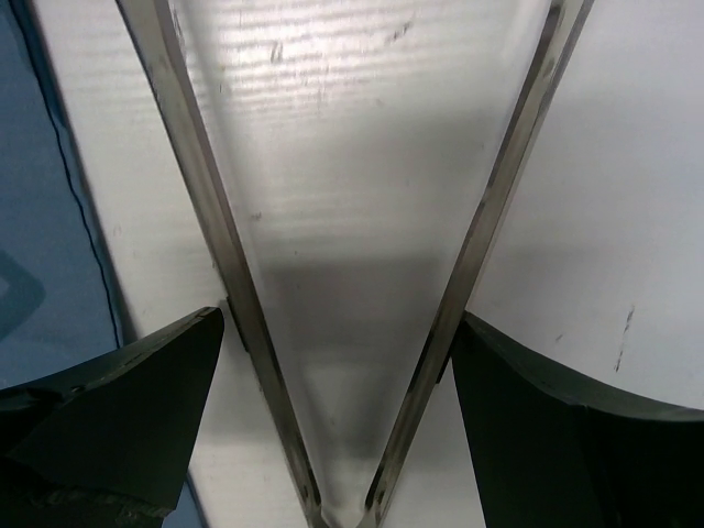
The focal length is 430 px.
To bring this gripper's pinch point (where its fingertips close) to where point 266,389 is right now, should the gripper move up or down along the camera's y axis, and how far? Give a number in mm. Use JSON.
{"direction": "down", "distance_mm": 28}

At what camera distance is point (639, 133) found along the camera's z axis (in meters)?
0.13

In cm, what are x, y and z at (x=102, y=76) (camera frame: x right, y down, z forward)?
(-7.4, -5.7, 12.6)

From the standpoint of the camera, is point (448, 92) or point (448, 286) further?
point (448, 286)

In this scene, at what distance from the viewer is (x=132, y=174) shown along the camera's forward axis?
13.5cm

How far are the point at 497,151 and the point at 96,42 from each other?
122 mm

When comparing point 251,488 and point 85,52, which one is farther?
point 251,488

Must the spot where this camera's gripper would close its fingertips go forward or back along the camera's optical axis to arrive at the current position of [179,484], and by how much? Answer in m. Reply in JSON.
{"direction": "back", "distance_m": 0.033}

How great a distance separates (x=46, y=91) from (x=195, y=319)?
81 mm

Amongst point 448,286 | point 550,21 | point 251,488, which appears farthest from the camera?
point 251,488

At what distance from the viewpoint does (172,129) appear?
13.0 centimetres

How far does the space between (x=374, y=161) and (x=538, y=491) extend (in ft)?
0.31

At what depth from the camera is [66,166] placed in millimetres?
134

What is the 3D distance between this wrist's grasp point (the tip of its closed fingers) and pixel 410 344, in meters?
0.03

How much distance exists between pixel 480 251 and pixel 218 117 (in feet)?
0.30

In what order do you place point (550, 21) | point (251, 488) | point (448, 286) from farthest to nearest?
1. point (251, 488)
2. point (448, 286)
3. point (550, 21)

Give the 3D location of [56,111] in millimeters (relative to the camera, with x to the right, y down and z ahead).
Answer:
(-89, -48, 128)

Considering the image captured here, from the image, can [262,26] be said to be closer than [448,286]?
Yes

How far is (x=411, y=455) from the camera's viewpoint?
17.0 centimetres

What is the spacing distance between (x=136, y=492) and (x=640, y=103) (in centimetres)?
16.6

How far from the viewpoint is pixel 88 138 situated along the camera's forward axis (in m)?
0.13

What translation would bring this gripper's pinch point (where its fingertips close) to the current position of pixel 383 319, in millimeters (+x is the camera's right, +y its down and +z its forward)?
(17, 0, 0)

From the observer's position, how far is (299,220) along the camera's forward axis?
13.9cm

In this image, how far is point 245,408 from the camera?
0.16 metres

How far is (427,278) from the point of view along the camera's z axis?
14.4 cm

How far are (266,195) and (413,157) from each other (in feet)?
0.15

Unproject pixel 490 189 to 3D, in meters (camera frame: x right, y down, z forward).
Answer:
(0.043, -0.025, 0.134)
